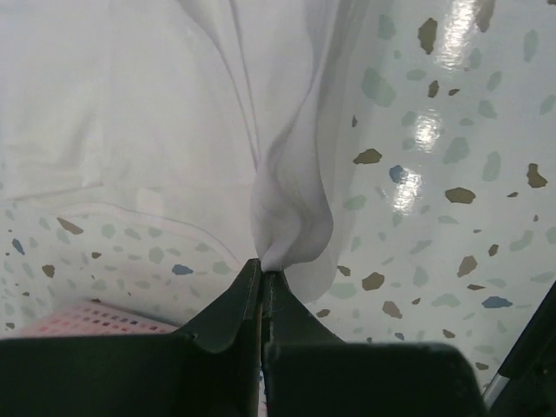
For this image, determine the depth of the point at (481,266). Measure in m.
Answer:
That's 0.261 metres.
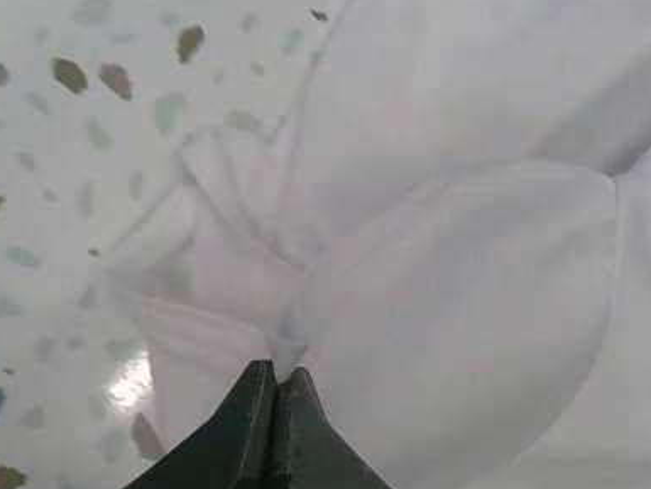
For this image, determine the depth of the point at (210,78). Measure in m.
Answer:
That's 0.323 metres.
